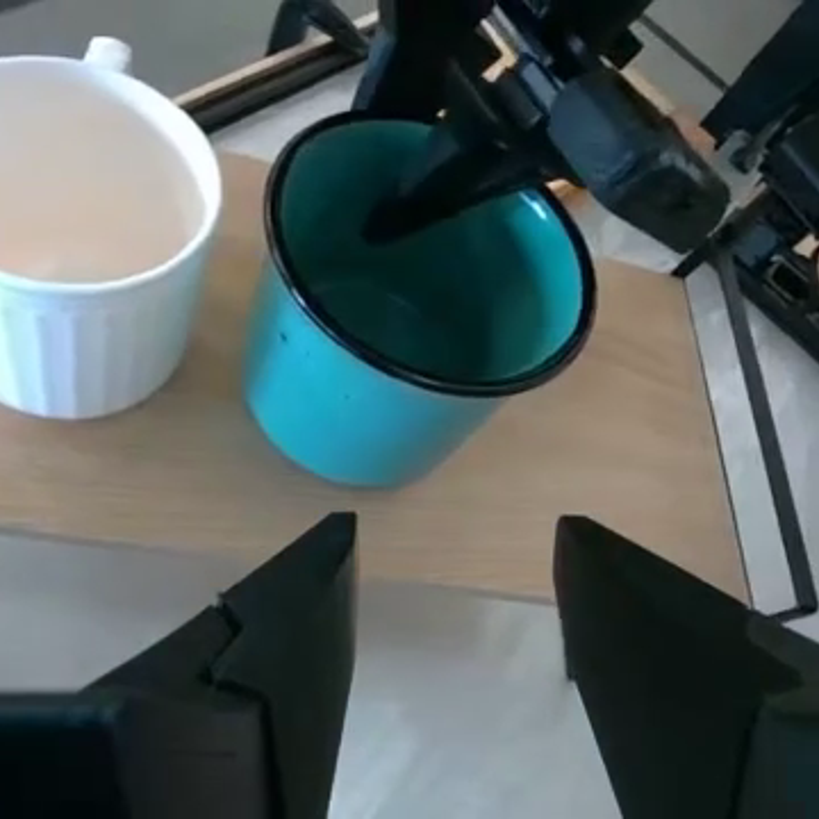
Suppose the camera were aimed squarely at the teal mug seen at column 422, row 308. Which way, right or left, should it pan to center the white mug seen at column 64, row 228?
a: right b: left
b
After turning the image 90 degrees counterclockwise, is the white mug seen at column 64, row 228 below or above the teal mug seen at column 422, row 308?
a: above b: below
b
